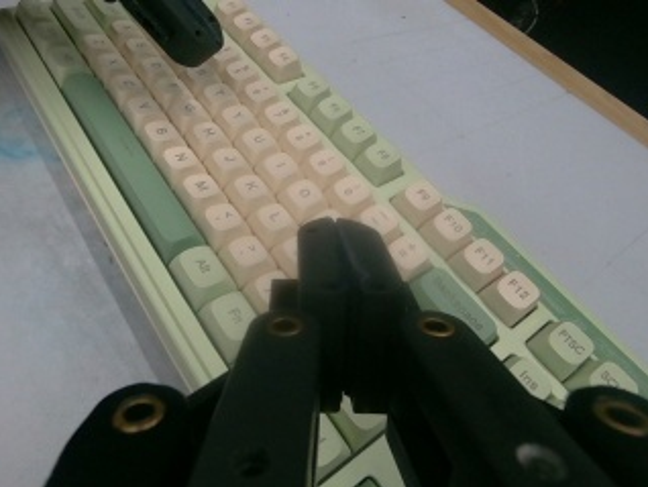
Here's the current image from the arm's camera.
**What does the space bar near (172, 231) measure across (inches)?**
0.6 in

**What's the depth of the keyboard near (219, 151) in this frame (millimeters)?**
201 mm

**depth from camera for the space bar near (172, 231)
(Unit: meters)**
0.173 m

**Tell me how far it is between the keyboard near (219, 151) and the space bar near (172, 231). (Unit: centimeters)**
4.8 cm

